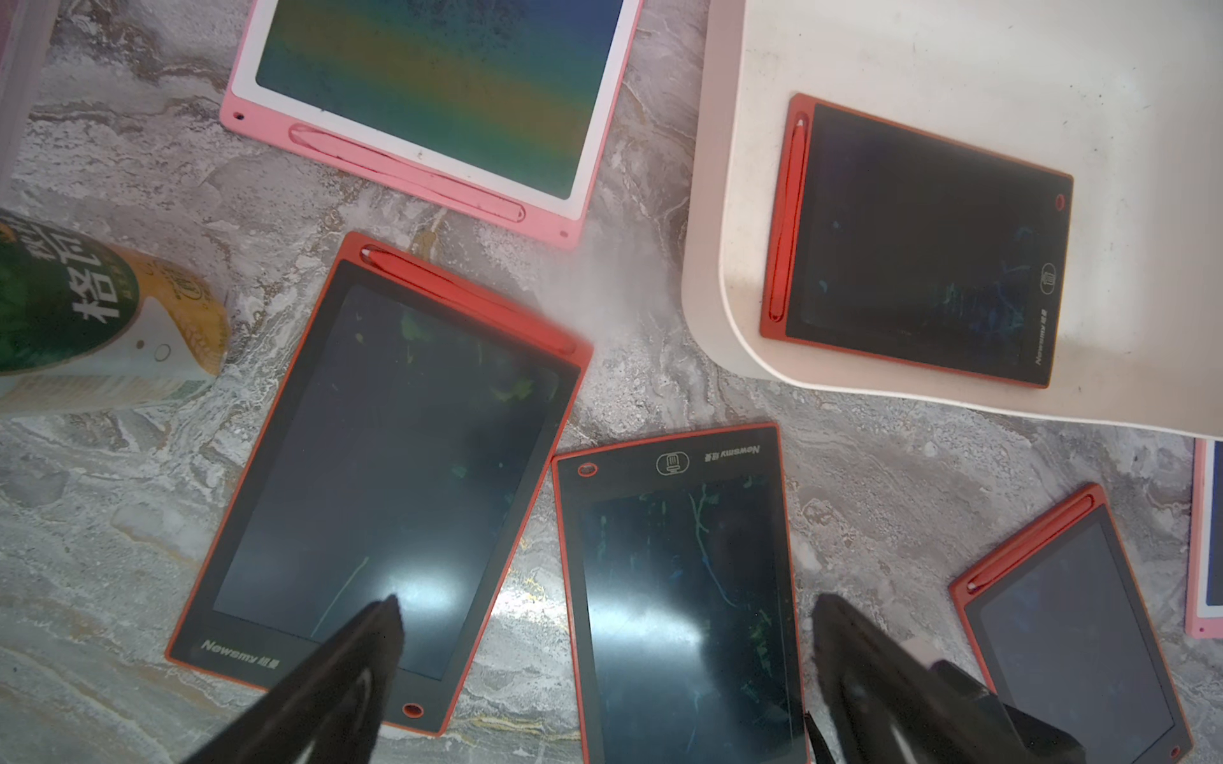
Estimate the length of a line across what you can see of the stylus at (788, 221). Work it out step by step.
Real size: about 12.2 cm
Edges: (776, 321), (802, 113)
Size in pixels = sqrt((802 - 776)^2 + (321 - 113)^2) = 210 px
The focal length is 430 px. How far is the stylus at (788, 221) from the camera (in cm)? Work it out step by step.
Distance from the camera = focal length * real size / size in pixels = 430 * 12.2 / 210 = 25.0 cm
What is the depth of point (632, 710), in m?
0.258
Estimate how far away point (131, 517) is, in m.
0.214
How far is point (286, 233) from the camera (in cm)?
22.6
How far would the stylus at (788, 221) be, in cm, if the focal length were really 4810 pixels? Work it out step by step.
Distance from the camera = focal length * real size / size in pixels = 4810 * 12.2 / 210 = 279.4 cm
